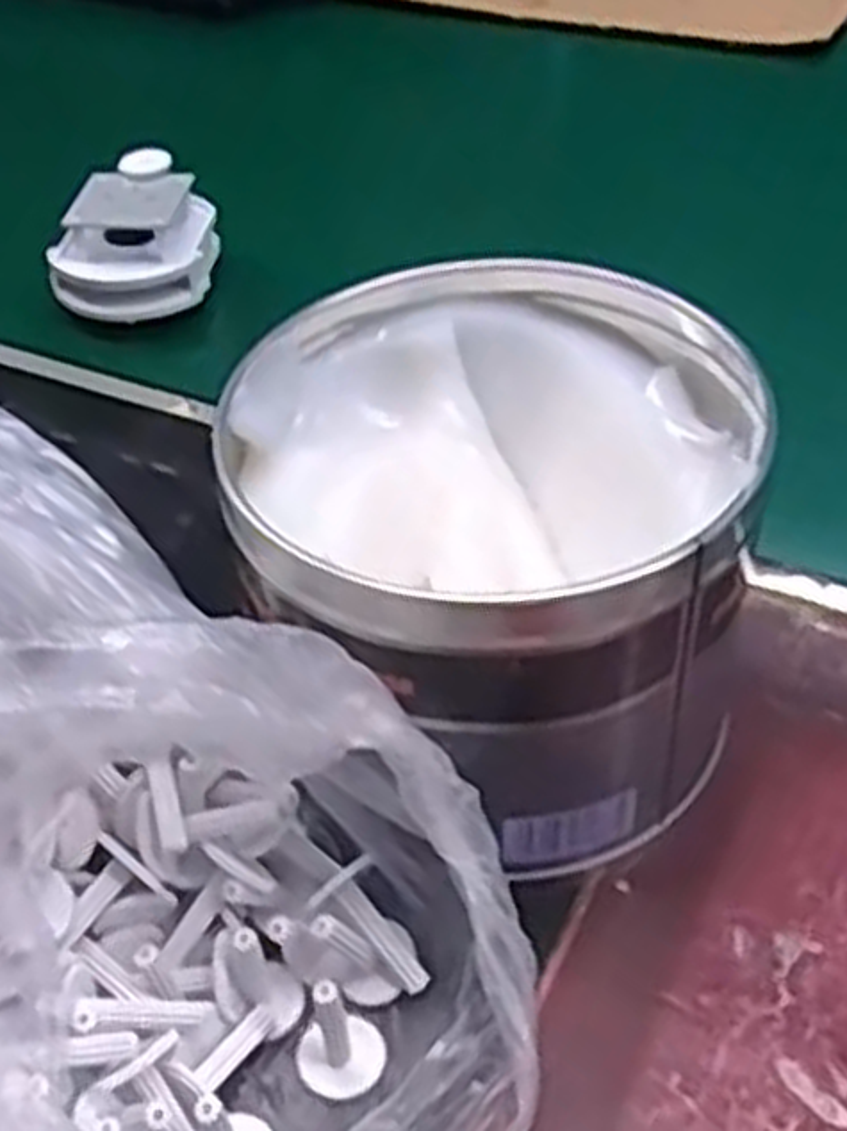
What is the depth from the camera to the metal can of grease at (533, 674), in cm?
34.5
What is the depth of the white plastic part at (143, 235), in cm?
54.3
